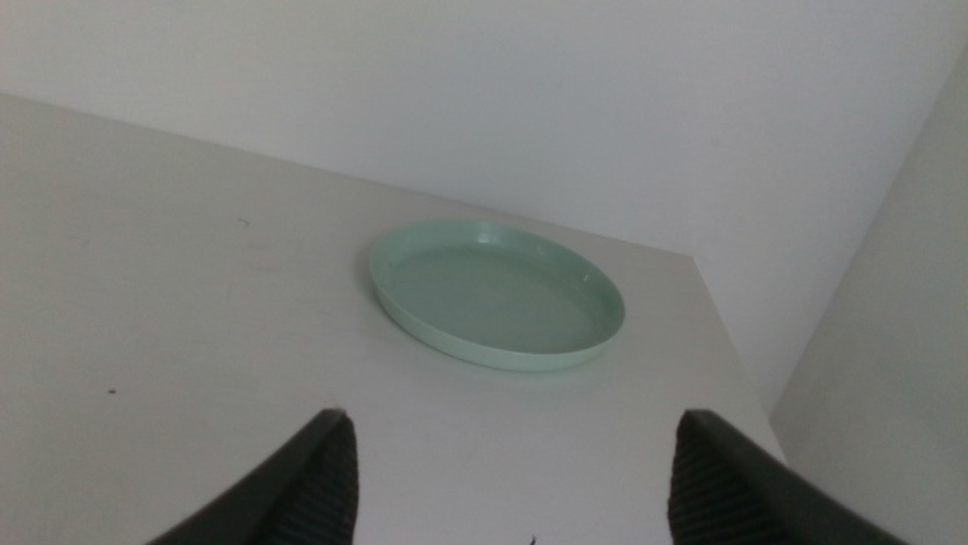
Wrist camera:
Estimate the straight-line distance from the gripper tips to the mint green bowl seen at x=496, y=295.

About 38.9 cm.

